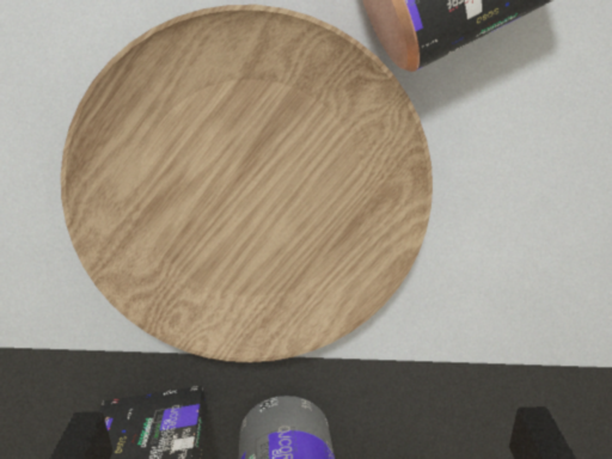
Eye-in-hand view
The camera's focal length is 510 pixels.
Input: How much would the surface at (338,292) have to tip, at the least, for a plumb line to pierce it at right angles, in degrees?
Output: 24 deg
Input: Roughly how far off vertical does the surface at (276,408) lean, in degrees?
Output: 0 deg
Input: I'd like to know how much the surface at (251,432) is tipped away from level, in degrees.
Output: 90 deg
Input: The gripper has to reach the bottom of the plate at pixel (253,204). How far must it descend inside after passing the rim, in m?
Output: 0.022 m
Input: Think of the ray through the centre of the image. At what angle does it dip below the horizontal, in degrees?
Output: 70 deg
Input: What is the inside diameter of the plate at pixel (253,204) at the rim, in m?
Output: 0.235 m
